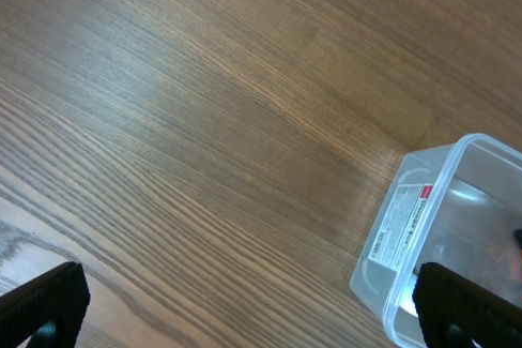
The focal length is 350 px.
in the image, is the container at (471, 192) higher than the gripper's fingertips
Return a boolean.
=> True
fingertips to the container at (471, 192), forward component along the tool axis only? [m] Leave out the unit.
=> 0.257
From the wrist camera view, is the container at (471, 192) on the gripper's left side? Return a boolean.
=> False
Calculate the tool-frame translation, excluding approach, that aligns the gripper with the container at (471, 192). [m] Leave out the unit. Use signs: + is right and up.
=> 0.242, -0.133
